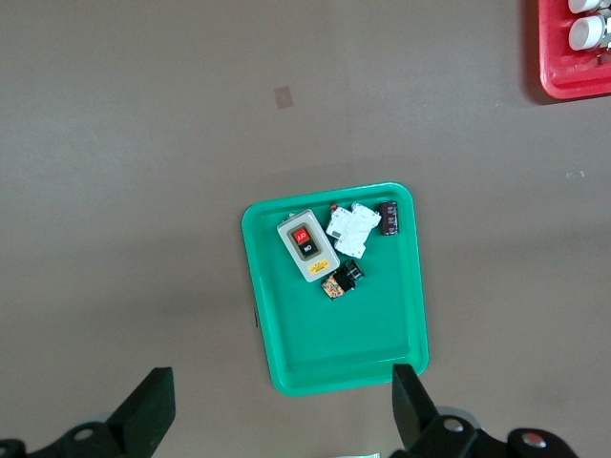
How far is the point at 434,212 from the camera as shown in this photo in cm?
59.5

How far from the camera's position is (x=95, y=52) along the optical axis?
540 millimetres

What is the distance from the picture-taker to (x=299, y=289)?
0.615m

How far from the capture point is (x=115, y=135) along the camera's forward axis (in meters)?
0.564

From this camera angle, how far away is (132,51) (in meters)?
0.541

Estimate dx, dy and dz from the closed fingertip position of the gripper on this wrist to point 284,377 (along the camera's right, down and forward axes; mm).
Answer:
(-30, 183, 464)

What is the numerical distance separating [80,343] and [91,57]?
0.464m

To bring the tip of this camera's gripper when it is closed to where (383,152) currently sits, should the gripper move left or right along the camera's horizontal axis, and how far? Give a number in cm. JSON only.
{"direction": "right", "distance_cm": 12.6}

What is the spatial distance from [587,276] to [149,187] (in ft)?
2.419

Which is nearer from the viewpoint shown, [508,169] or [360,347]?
[508,169]

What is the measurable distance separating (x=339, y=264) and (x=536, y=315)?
1.193 feet

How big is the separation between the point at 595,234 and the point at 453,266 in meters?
0.238

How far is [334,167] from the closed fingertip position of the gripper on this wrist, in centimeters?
44.8

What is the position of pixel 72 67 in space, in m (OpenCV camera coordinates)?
(-0.351, -0.246, 0.543)

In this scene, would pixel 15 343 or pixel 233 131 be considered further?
pixel 15 343

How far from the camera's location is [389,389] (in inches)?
25.77

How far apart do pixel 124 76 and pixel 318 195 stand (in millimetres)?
339

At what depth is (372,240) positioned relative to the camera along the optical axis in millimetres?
600

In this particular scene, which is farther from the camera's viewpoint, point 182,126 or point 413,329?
point 413,329

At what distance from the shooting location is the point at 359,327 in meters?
0.630

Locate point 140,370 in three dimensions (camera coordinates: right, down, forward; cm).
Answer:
(-29.2, 24.0, 64.0)

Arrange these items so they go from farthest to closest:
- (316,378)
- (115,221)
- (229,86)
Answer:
(316,378) > (115,221) > (229,86)

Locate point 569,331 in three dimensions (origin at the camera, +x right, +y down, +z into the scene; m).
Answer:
(0.455, 0.172, 0.639)

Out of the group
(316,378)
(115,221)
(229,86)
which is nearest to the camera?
(229,86)

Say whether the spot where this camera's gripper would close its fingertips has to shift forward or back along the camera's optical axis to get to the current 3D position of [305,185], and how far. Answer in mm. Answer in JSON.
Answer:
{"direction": "forward", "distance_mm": 419}

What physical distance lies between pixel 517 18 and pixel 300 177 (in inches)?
15.64

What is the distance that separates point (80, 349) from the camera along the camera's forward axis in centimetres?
63.2
